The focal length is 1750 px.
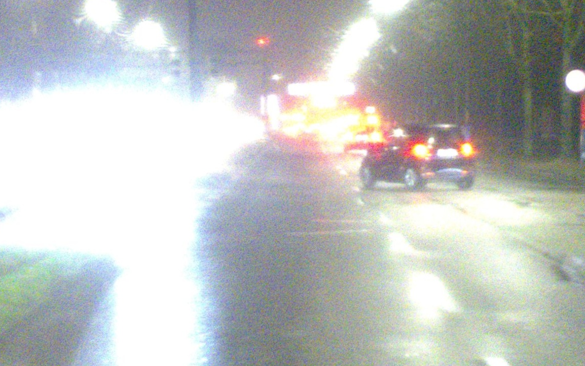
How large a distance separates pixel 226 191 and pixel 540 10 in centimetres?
2058

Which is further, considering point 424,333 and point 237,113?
point 237,113

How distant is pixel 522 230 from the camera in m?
24.0

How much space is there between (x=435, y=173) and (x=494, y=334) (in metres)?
26.8

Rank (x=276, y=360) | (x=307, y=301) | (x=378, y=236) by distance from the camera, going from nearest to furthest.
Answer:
1. (x=276, y=360)
2. (x=307, y=301)
3. (x=378, y=236)

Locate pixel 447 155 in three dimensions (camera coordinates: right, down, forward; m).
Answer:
(3.49, -0.60, 39.40)

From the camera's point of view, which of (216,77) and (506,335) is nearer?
(506,335)

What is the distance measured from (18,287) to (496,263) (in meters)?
6.43

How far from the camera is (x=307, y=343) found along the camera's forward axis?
12.7 metres

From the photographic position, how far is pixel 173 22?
138ft

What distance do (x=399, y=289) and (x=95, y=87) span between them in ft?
88.3

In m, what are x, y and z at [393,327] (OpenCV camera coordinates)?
(0.77, 1.10, 13.35)

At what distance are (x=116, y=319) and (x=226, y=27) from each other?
28659mm

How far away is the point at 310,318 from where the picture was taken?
550 inches

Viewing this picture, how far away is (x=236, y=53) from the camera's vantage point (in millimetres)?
42256

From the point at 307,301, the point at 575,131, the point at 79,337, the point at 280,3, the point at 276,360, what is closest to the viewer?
the point at 276,360

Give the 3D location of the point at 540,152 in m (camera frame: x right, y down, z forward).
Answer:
(7.51, -0.90, 52.87)

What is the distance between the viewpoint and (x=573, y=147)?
5282 cm

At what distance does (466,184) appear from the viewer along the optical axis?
39.2m

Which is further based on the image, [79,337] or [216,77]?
[216,77]

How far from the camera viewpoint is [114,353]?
11972 millimetres

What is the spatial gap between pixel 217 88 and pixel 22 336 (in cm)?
3027

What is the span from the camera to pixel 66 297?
1431 cm
